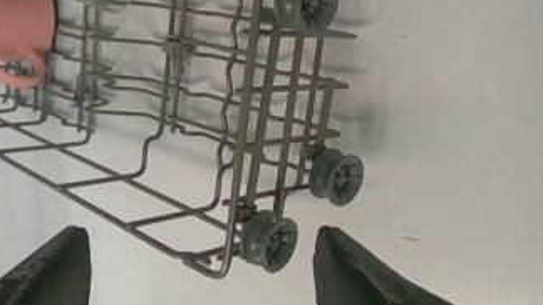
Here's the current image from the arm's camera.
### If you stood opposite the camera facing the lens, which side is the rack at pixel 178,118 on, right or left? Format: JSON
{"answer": "right"}

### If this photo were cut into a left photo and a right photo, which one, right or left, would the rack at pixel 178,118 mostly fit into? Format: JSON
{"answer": "left"}

